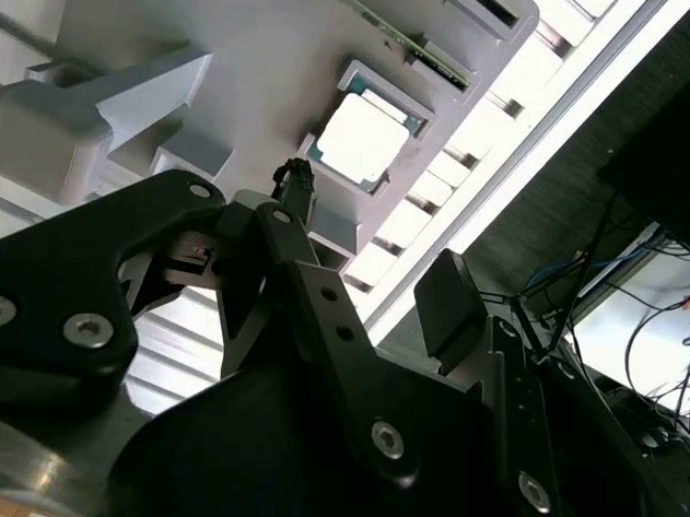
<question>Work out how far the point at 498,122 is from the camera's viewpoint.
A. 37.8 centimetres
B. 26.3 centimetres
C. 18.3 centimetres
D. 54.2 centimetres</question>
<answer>B</answer>
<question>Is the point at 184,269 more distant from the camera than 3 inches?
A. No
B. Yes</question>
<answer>B</answer>
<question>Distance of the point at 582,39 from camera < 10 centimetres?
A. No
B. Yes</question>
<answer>A</answer>
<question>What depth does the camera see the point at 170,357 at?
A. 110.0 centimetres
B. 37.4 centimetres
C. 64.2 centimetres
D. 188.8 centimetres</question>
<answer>B</answer>
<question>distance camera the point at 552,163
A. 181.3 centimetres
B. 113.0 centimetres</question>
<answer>B</answer>
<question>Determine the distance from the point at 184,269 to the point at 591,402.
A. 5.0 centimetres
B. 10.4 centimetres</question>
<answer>B</answer>
